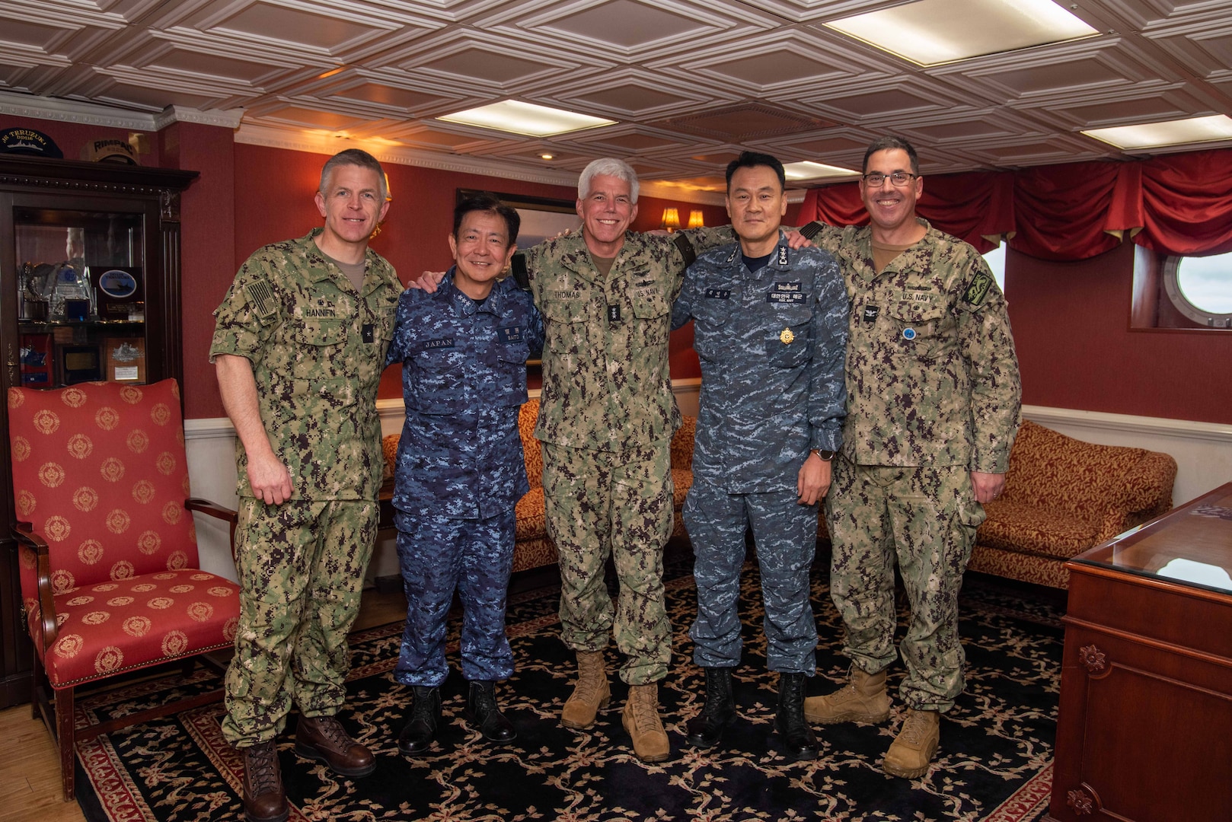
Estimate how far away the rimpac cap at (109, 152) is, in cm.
397.1
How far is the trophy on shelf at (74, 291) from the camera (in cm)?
389.5
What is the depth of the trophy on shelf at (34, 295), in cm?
377.1
